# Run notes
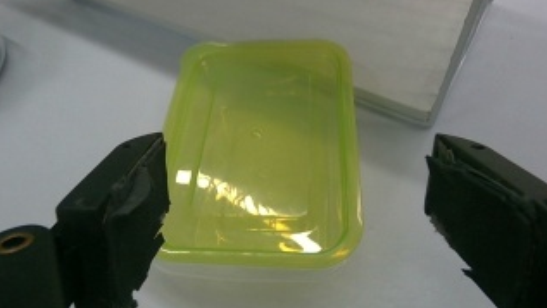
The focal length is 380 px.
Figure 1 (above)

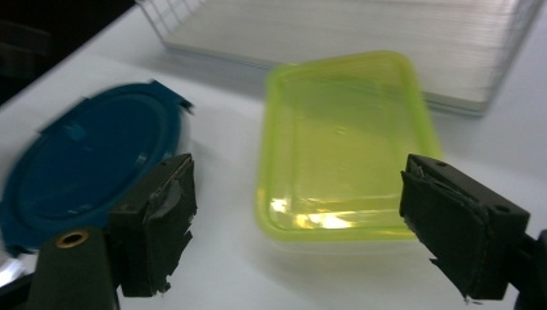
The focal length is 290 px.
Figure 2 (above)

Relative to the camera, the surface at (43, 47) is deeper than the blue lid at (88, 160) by 0.089 m.
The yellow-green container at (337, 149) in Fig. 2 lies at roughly 0.204 m from the camera.
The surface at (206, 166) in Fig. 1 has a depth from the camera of 0.250 m.
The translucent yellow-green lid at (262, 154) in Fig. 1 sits 0.252 m from the camera.
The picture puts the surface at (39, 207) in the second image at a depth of 0.199 m.
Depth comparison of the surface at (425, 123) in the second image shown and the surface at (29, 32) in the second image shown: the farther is the surface at (29, 32) in the second image shown.
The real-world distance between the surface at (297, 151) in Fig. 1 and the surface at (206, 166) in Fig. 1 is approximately 0.061 m.
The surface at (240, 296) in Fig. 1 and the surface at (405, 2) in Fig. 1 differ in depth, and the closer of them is the surface at (240, 296) in Fig. 1.
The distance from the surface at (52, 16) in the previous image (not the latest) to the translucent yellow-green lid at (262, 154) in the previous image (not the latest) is 0.299 m.
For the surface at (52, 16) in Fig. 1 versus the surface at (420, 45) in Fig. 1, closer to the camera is the surface at (420, 45) in Fig. 1.
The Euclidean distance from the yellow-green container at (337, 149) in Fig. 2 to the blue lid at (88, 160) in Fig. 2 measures 0.184 m.
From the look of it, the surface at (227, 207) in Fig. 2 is 0.241 m from the camera.
